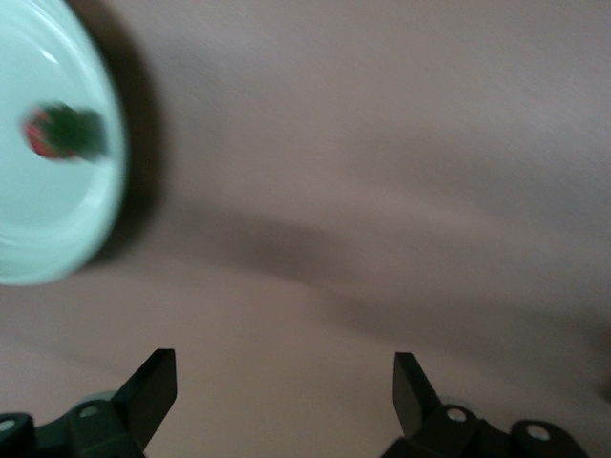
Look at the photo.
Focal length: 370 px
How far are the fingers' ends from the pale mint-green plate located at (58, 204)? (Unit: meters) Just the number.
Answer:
0.184
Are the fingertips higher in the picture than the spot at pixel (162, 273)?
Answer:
no
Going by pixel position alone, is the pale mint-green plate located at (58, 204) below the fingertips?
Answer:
no
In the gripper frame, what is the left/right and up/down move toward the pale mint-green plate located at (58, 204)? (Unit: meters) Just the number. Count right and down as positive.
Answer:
-0.150, -0.074
